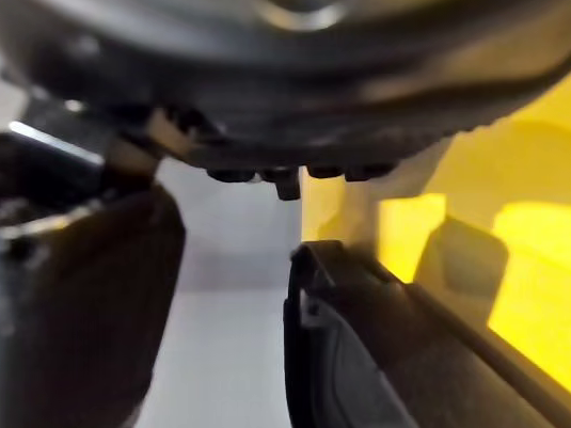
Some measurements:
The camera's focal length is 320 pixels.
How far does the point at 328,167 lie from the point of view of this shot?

85 millimetres or so.

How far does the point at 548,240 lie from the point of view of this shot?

88 millimetres or so.

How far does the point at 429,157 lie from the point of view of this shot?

136 millimetres or so.

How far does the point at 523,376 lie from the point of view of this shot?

89 millimetres or so.

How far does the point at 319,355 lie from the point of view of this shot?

149 millimetres or so.

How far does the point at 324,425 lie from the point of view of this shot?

145 millimetres or so.

